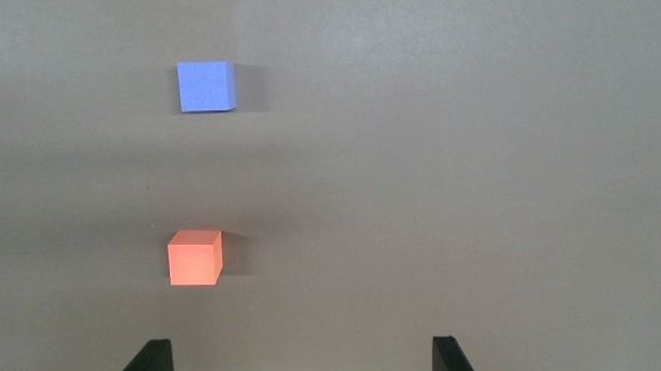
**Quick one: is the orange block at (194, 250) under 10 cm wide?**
Yes

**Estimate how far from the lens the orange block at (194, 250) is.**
59.8 cm

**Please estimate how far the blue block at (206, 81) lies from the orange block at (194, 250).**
22.7 cm

